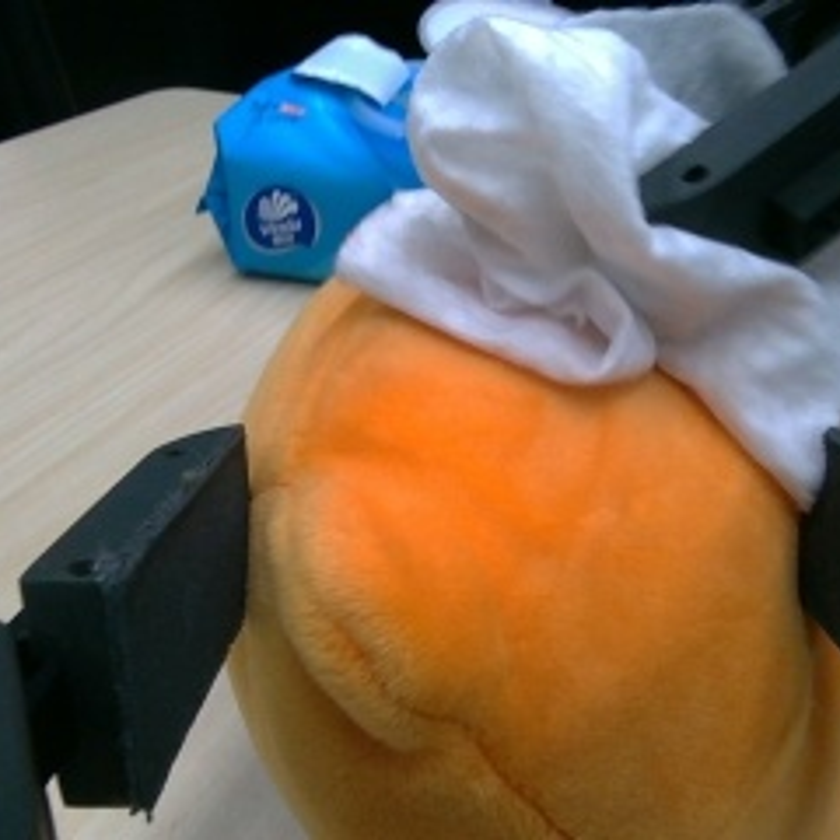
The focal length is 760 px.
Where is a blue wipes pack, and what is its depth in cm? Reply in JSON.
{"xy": [313, 166], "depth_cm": 30.4}
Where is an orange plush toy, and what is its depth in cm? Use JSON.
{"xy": [537, 666], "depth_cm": 7.7}
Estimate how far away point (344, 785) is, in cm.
8.1
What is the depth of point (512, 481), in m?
0.080
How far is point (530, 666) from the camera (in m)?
0.077
